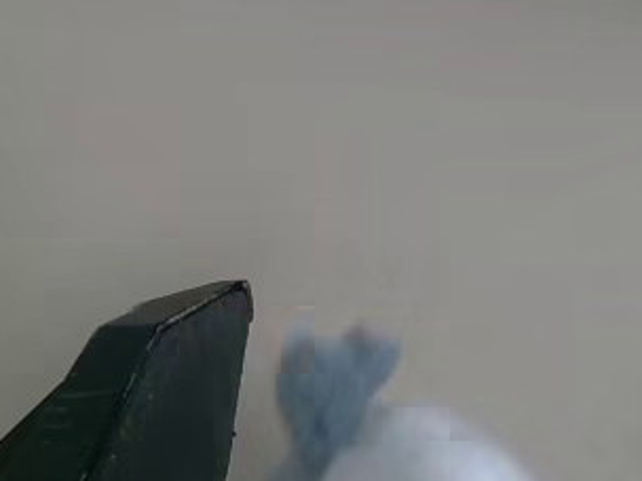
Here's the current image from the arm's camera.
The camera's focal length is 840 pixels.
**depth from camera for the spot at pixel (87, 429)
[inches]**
About 3 in.

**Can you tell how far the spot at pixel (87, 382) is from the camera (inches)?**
About 3 in.

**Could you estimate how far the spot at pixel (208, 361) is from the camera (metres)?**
About 0.09 m.

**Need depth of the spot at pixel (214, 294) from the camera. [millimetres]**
About 101 mm.

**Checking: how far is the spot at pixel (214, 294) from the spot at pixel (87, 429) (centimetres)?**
About 3 cm.

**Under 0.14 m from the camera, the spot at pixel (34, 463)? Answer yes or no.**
Yes.

